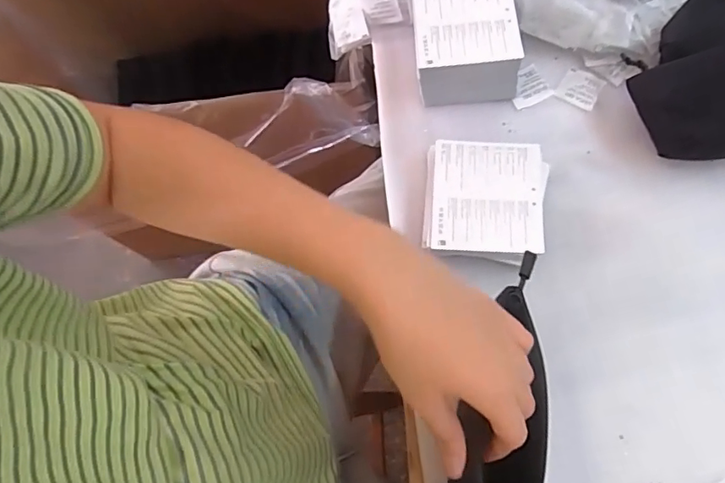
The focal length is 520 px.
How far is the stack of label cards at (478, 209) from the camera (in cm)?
44.2
